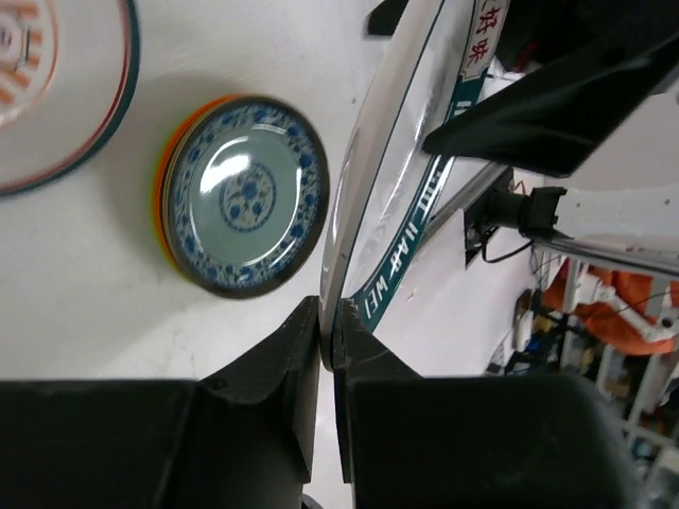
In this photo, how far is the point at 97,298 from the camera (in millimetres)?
272

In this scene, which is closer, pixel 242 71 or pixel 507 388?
pixel 507 388

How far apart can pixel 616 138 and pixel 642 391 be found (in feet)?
11.468

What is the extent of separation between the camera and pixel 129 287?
0.288 m

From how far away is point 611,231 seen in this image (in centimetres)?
56.3

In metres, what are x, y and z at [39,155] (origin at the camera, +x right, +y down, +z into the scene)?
(-0.160, -0.056, 0.217)

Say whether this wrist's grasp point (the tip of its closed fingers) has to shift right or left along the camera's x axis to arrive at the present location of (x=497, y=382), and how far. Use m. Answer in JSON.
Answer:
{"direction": "right", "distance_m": 0.018}

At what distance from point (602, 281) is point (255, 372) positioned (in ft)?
5.770

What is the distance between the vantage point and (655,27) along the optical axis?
0.147 meters

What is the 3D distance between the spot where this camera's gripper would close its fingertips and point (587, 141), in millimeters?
145

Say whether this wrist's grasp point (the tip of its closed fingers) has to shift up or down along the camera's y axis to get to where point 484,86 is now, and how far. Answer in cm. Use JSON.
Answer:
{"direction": "up", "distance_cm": 10.0}

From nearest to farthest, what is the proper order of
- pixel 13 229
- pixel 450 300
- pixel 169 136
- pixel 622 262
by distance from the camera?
1. pixel 13 229
2. pixel 169 136
3. pixel 450 300
4. pixel 622 262

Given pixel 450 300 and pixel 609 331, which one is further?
pixel 609 331

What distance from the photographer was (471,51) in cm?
18.8

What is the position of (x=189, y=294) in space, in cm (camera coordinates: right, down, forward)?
(-12.0, 2.7, 32.6)

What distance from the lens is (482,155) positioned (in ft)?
0.650

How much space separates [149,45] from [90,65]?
1.78 inches

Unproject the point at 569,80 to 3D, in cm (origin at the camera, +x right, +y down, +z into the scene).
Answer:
(9.0, -7.2, 16.3)

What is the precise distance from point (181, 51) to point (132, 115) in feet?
0.182

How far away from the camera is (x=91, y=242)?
26.1 cm

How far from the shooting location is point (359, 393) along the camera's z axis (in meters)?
0.034

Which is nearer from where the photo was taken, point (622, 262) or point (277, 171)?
point (277, 171)

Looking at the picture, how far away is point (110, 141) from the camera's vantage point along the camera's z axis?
10.01 inches

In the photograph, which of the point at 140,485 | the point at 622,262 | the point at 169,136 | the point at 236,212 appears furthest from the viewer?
the point at 622,262

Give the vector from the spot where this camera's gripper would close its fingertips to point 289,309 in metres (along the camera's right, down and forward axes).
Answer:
(-0.048, 0.033, 0.270)

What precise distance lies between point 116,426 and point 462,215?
675 mm

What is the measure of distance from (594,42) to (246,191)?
9.00 inches
